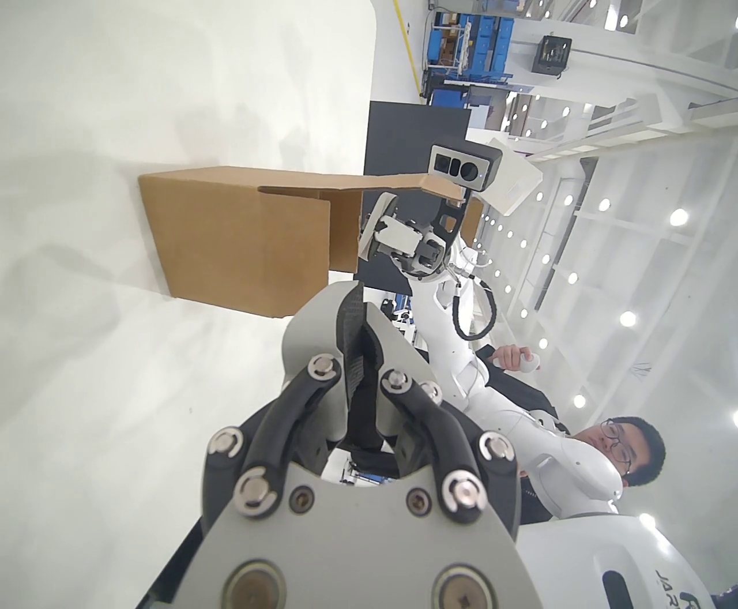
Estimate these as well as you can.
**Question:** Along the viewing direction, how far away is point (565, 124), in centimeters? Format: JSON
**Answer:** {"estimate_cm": 592.5}

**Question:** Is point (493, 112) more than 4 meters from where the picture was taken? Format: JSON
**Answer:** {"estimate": true}

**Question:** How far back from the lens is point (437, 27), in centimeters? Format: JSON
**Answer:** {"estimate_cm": 523.9}

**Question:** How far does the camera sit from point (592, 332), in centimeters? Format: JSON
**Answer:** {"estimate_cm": 605.3}

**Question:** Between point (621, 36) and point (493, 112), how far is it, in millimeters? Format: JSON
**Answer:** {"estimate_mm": 2777}

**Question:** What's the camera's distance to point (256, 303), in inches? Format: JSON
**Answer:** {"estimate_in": 6.8}

